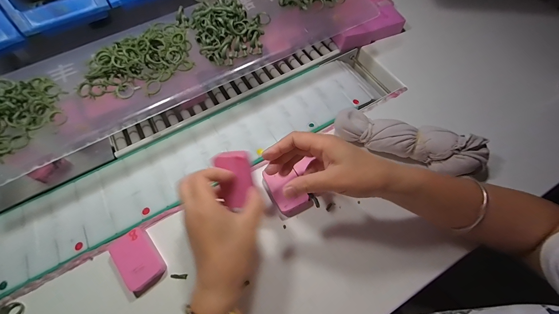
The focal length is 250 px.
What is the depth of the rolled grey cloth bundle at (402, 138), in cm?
38.1
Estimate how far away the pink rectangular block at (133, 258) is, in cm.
33.4
